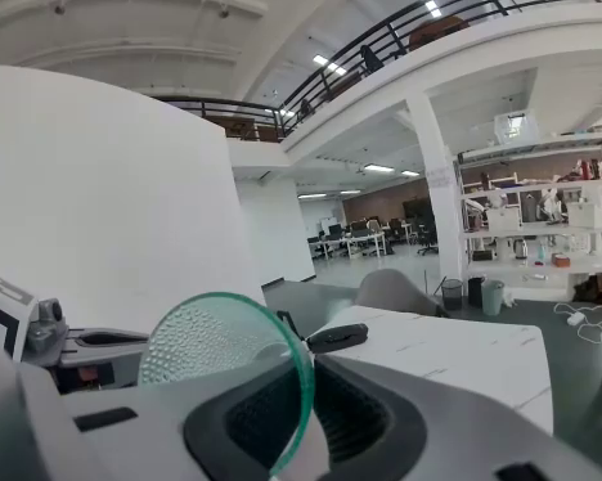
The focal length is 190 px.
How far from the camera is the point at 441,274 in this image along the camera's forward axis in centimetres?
188.1

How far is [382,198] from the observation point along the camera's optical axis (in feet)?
18.686

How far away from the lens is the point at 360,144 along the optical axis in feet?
11.991

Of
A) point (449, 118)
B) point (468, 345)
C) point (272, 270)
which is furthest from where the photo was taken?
point (272, 270)

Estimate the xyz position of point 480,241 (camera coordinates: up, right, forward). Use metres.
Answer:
(0.060, 2.955, 2.489)

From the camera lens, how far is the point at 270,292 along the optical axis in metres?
4.136

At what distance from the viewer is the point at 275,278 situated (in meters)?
4.576

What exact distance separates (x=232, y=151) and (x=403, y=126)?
9.508 ft

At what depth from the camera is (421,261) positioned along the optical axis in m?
3.939

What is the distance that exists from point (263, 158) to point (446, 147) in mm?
2762

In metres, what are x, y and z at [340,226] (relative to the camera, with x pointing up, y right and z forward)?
(0.434, 1.225, 5.981)

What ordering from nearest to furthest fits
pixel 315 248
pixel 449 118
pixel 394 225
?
pixel 449 118 < pixel 394 225 < pixel 315 248

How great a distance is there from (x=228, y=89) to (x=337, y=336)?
275.20 inches

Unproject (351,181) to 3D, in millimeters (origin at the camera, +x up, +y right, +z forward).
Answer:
(1897, 1612, 6017)

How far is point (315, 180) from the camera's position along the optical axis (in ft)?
18.971

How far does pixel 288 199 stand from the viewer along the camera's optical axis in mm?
5061

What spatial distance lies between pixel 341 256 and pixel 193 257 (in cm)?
564.7

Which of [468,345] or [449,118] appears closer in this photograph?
[468,345]

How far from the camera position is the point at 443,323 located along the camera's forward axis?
1.657ft

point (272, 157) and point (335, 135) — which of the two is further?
point (272, 157)

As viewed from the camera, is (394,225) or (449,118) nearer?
(449,118)

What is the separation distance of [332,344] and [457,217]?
203.8 centimetres

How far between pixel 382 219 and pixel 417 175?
5.539 feet
